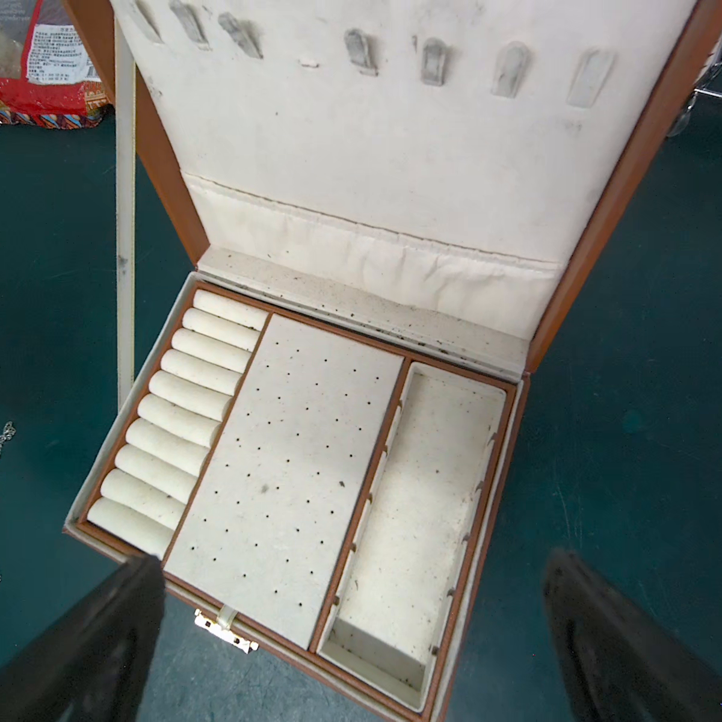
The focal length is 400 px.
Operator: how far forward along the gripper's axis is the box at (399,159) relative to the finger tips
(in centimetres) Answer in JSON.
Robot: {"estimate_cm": 14.7}
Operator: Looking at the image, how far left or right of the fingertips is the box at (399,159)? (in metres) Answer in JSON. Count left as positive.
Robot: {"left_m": -0.023}
